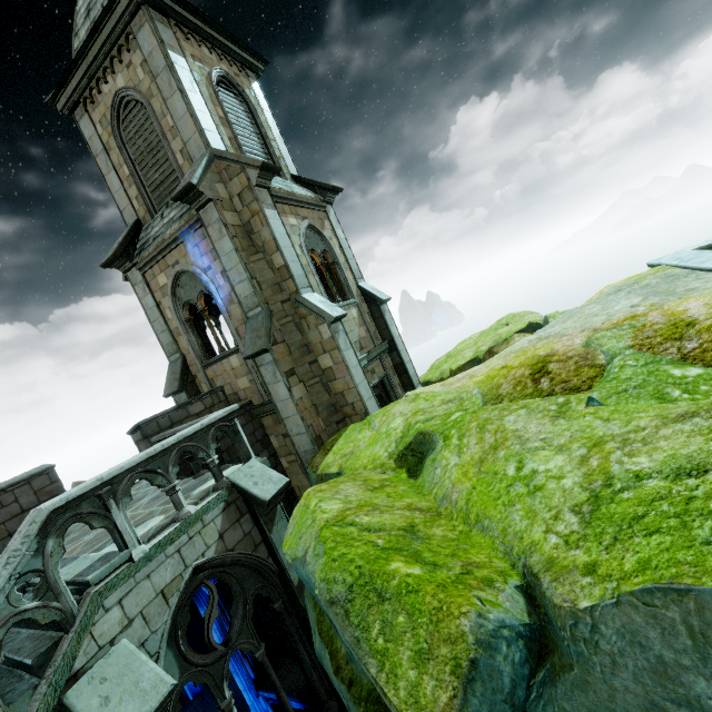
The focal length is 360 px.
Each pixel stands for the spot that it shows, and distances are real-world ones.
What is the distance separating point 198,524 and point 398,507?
12.1 ft

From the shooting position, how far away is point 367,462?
22.8 feet

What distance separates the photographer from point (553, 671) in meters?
2.62

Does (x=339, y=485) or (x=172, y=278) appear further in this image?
(x=172, y=278)

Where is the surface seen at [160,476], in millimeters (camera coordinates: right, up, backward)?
(-3250, -2009, -5926)

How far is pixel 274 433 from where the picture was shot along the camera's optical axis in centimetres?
1157

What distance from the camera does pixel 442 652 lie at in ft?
8.21

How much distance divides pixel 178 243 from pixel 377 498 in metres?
9.99

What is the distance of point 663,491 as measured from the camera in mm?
2541

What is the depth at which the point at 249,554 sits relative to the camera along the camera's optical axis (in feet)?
21.9

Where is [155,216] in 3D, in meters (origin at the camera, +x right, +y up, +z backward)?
(-6.92, 4.81, -12.27)

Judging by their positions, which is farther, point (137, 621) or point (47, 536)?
point (137, 621)

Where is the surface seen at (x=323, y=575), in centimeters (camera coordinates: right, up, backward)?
(-32, -216, -349)

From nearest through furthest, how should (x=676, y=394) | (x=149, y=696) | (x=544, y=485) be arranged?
(x=544, y=485) < (x=676, y=394) < (x=149, y=696)

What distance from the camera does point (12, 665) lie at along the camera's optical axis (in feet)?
15.4

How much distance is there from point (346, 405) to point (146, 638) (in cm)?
700

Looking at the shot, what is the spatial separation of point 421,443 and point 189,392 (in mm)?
9066

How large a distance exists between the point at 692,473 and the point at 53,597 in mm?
6789

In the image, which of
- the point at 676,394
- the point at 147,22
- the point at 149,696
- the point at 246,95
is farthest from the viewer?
the point at 246,95

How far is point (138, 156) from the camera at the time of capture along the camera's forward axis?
39.4 ft

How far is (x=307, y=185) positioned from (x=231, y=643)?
46.4 ft

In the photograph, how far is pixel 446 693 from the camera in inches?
93.0

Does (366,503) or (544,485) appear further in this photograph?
(366,503)
